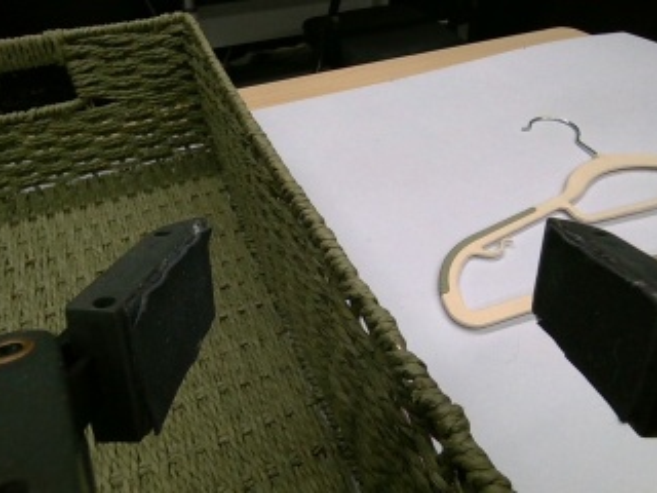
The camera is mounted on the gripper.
Question: What's the range from the camera to the surface at (x=580, y=247)? Measure in mm. Format: JSON
Answer: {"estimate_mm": 87}

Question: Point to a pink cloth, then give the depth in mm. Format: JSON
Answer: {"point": null, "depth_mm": null}

Question: Is the surface at (x=150, y=268) set back farther from the camera than the surface at (x=311, y=452)? Format: JSON
Answer: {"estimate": false}

Question: Measure the straight-line distance from the basket wall at (x=251, y=144) to the surface at (x=278, y=226). Measure in mm. Format: JSON
Answer: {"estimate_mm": 41}

